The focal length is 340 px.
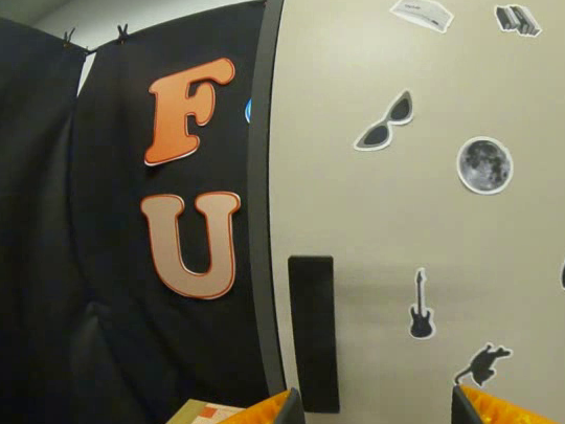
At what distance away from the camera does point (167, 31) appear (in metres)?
0.927

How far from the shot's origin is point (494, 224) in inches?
8.38

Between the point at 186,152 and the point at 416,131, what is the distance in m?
0.740

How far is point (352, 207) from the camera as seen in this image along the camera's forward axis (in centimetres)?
23.8

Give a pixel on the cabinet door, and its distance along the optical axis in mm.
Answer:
(467, 238), 218 mm

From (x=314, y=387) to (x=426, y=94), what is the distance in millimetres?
268

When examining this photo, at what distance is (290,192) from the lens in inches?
9.76

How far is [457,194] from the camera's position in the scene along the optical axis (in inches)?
8.64

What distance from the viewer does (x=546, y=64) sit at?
195 millimetres

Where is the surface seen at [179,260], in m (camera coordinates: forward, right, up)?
(0.875, -0.278, -0.136)

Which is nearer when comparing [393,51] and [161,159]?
[393,51]

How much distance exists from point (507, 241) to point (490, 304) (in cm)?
5.8

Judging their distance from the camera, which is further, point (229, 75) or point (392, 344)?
point (229, 75)

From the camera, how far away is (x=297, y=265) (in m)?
0.231

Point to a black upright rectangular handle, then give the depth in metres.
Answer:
[312,333], 0.228 metres

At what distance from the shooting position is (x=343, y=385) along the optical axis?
243 mm

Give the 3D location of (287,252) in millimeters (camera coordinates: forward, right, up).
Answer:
(249, 3, -34)

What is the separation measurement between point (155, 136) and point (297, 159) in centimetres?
78.5
